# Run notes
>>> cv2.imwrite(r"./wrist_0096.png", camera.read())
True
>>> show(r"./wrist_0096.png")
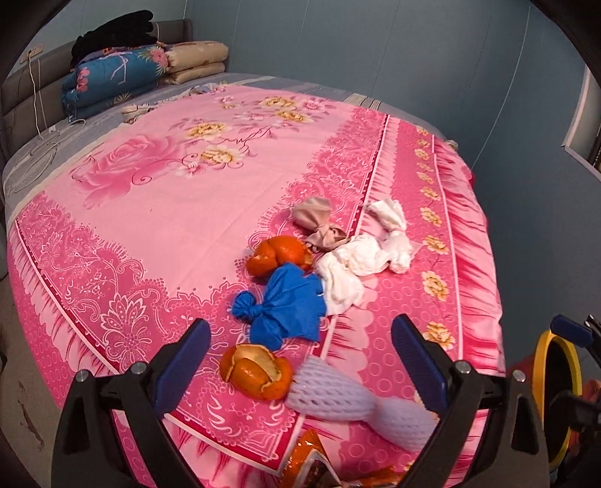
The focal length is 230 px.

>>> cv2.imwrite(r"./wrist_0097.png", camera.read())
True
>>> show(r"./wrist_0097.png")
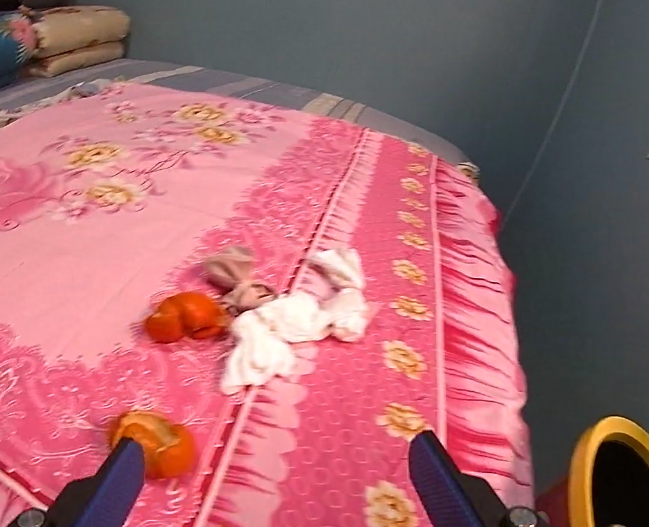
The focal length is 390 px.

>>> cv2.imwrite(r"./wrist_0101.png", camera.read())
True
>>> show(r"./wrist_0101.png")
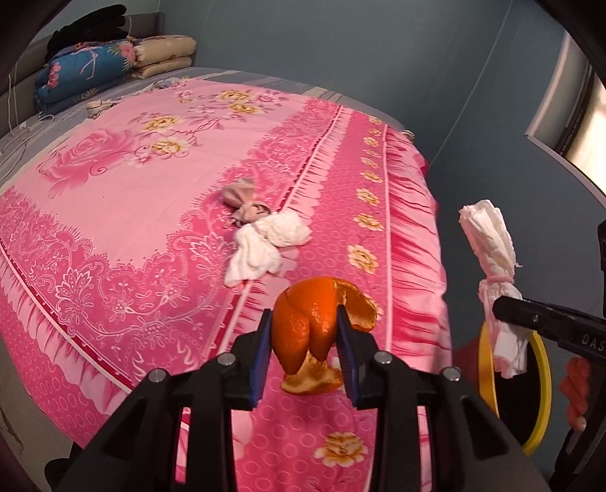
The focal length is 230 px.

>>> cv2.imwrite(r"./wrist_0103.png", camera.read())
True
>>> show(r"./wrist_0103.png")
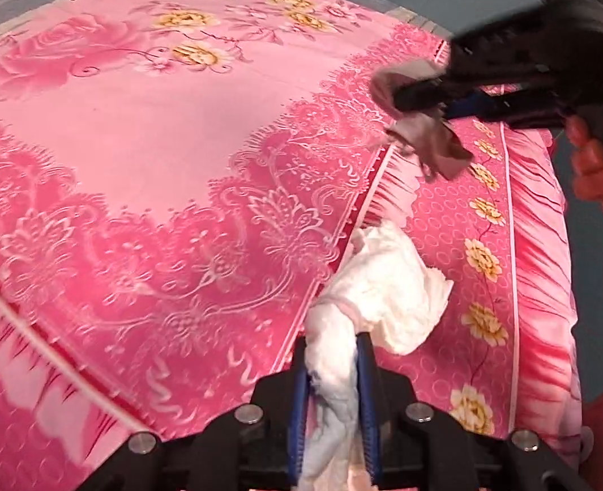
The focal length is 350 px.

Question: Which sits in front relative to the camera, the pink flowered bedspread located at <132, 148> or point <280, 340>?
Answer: Point <280, 340>.

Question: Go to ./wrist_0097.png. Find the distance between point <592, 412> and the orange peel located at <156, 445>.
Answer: 33.8 inches.

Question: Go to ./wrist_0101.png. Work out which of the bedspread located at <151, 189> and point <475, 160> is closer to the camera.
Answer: The bedspread located at <151, 189>.

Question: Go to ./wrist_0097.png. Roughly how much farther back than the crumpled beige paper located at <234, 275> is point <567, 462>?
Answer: 10.0 inches.

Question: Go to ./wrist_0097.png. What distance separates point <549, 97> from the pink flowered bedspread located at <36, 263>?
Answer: 72.8 inches.

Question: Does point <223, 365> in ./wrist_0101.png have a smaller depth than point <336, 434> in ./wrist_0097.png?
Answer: Yes.

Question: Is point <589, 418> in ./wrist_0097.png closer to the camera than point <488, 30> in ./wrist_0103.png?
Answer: No.

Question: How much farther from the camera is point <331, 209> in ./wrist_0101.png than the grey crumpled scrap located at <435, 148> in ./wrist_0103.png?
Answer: 8.1 inches.

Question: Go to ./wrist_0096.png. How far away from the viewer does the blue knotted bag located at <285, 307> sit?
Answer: 8.2 inches.

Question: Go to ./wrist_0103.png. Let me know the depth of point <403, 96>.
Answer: 8.0 inches.

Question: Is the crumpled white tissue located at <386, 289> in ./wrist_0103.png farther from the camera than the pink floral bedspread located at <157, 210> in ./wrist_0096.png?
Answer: No.

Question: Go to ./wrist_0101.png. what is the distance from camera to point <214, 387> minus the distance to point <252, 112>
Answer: -21.6 inches.

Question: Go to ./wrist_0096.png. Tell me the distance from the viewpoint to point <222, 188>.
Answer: 14.4 inches.

